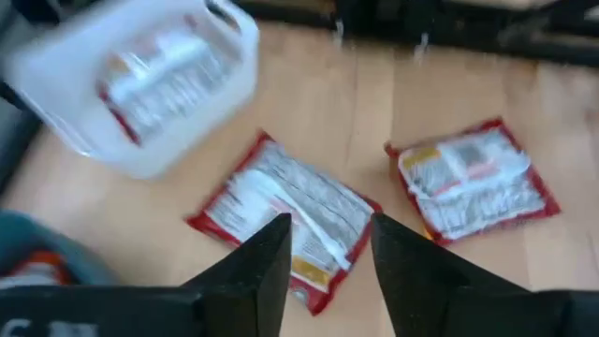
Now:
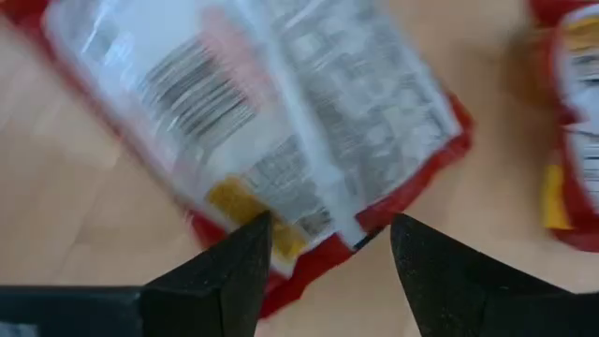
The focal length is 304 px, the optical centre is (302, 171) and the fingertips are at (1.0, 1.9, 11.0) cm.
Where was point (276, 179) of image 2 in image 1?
[310, 251]
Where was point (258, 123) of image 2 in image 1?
[299, 232]
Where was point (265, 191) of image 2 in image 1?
[306, 260]
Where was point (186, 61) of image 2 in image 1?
[267, 217]
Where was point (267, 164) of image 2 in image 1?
[306, 246]
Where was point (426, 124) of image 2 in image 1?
[358, 212]
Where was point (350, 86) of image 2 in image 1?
[325, 209]
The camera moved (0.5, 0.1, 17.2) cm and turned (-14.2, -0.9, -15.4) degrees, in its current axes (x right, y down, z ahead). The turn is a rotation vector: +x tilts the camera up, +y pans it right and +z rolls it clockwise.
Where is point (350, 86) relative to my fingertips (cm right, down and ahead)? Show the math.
Same point in image 1: (325, 209)
Lens distortion: small
Corrected for the turn = (325, 209) rotated by (14.2, 0.9, 15.4) degrees = (329, 140)
Parallax in y = 140 - 86 = 54 px
Pixels from centre = 140 - 171 = -31 px
Depth = (focal length · move down - pixels from centre · move ahead) / parallax = (304 · 0.1 - (-31) · 17.2) / 54 = (30.4 - (-533.2)) / 54 = 563.6 / 54 = 10.4 cm
Right of the camera = (x - centre x) · depth / focal length = (350 - 302) · 10.4 / 304 = 1.6 cm
Down from the camera = (y - centre y) · depth / focal length = (86 - 171) · 10.4 / 304 = -2.9 cm
From the fingertips = (right, down, depth) - fingertips = (1.6, -2.9, 10.4) - (1.0, 1.9, 11.0) = (0.6, -4.8, -0.6) cm
Would closing now pinch that exact spot? no
